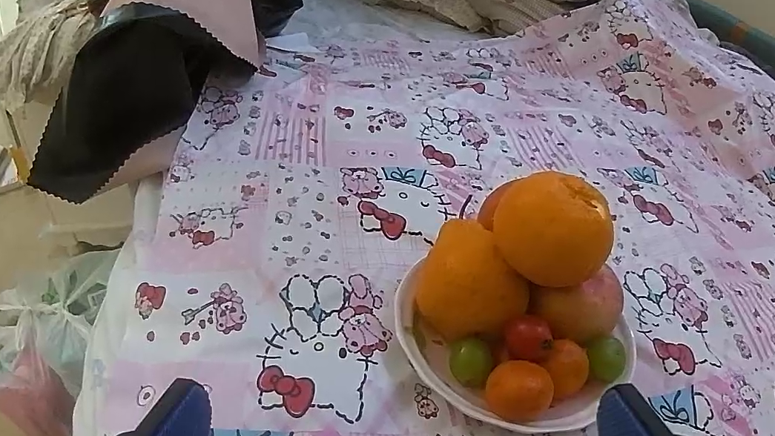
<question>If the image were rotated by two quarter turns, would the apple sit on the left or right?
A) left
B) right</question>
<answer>A</answer>
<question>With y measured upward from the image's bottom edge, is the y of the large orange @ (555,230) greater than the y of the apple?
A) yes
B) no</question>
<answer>A</answer>
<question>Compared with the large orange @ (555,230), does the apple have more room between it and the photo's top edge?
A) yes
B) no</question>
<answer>A</answer>
